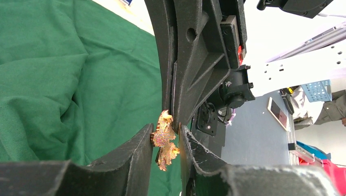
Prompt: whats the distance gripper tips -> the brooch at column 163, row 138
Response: ~1.5 cm

